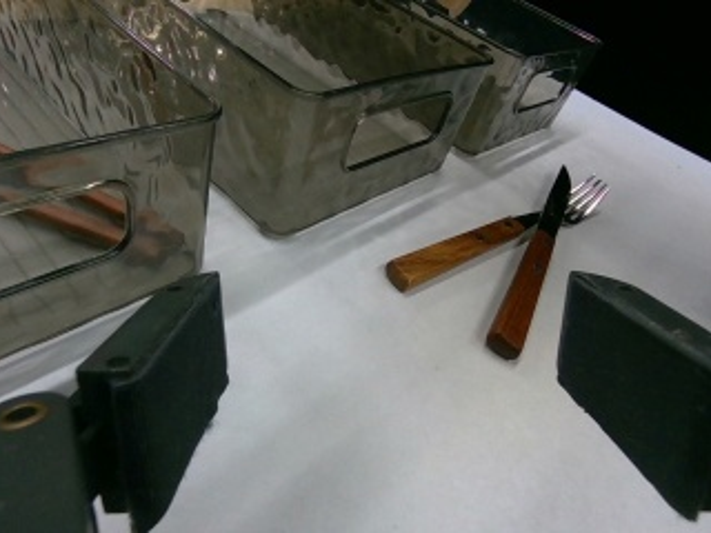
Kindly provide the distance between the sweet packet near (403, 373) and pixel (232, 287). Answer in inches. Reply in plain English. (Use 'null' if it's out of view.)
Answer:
null
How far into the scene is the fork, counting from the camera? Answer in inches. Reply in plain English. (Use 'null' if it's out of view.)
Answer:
Close to 10.4 inches.
